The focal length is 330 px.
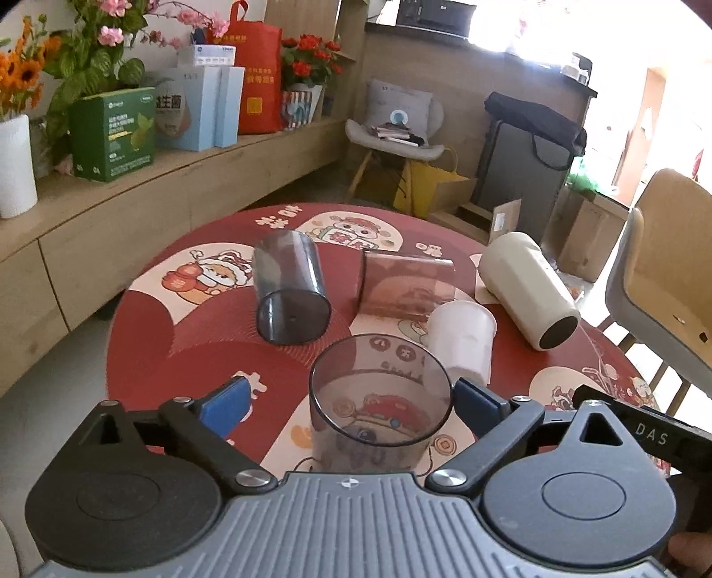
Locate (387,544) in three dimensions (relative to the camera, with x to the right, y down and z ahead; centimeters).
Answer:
(0.6, 3.9, 4.2)

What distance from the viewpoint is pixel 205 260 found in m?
0.369

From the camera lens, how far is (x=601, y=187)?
4.695 ft

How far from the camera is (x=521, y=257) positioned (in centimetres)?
35.8

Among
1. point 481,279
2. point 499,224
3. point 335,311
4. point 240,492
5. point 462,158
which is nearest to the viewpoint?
point 240,492

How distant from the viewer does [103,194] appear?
1.638 feet

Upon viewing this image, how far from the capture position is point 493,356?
1.060ft

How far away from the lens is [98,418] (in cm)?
7.1

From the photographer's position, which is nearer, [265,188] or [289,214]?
[289,214]

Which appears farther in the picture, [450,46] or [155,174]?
[450,46]

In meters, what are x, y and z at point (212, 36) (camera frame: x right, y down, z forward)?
(-0.429, -0.817, 0.715)

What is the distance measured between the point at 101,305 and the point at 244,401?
2.246 ft

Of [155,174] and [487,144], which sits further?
[487,144]

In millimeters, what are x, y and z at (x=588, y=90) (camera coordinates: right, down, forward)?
(1280, -1135, 1169)

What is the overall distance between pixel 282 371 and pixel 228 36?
104.7 cm

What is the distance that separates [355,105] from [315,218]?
61.83 inches

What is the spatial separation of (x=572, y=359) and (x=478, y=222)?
1.327 m

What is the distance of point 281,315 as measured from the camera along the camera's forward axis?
0.868ft

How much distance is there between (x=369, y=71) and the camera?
1.612 metres

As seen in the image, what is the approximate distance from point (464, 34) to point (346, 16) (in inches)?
26.18

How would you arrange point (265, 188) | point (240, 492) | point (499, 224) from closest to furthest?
point (240, 492)
point (265, 188)
point (499, 224)

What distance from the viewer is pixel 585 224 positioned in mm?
1470

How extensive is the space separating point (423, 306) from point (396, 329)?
36 mm
